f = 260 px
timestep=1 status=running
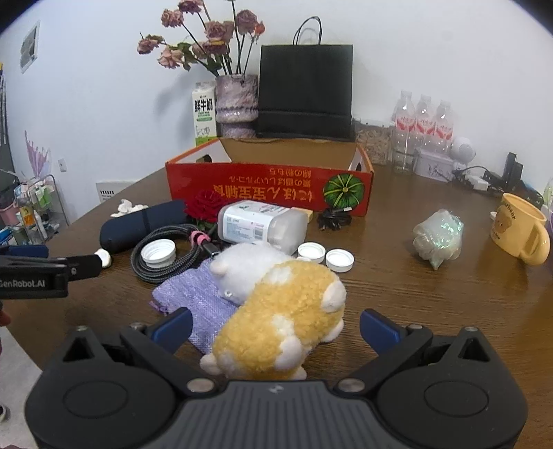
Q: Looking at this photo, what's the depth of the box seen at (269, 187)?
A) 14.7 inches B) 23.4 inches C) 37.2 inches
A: A
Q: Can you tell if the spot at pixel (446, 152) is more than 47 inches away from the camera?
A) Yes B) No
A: B
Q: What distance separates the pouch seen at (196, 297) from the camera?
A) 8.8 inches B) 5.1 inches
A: A
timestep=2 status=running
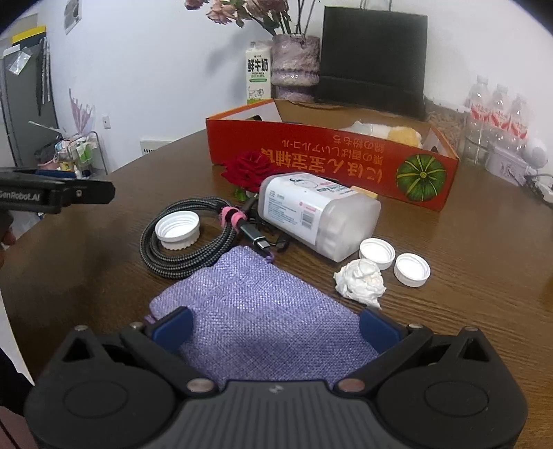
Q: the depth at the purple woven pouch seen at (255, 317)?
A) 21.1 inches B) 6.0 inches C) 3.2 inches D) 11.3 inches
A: B
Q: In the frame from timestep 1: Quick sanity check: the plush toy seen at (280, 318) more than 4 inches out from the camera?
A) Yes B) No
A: A
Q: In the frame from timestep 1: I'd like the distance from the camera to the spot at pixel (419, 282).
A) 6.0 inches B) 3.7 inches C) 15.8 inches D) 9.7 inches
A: D
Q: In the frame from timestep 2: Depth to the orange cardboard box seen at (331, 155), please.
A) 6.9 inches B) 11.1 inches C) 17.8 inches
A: B
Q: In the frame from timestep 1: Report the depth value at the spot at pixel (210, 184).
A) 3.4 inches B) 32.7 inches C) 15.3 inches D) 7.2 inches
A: C
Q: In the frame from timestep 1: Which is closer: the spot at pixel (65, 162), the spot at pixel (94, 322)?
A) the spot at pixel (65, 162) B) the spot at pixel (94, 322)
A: B
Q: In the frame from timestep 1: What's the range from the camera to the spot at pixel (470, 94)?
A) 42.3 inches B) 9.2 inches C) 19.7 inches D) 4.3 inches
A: C
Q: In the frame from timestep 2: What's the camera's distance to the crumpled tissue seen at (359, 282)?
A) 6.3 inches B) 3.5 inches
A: A
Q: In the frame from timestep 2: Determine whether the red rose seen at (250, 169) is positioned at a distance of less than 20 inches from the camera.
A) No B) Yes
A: B
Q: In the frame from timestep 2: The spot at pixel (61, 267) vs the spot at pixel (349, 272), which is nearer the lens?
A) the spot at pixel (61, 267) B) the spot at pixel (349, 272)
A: B
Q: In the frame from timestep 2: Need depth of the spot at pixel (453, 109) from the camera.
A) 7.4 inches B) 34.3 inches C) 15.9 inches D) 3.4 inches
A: C
